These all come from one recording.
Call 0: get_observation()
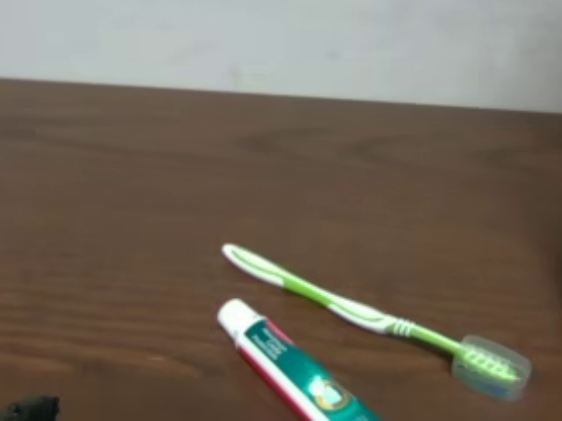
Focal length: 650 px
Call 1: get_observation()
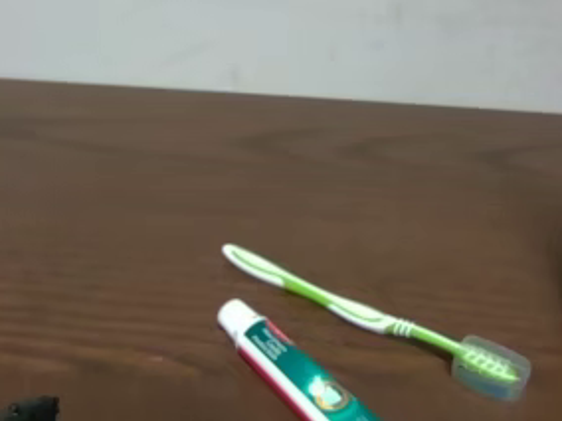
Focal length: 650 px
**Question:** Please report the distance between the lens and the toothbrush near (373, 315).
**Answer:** 0.35 metres

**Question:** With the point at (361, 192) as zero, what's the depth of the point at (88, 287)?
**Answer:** -0.09 metres

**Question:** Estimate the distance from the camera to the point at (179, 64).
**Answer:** 0.60 metres

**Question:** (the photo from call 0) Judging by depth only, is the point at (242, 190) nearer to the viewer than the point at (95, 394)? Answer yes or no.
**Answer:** No

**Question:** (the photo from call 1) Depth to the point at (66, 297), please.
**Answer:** 0.37 metres

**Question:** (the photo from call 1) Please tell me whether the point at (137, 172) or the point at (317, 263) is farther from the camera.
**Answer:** The point at (137, 172)

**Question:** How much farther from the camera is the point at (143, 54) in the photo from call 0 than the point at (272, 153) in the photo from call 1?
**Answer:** 0.08 metres

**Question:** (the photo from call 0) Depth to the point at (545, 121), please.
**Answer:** 0.59 metres

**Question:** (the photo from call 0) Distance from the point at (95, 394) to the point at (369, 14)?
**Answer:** 0.40 metres

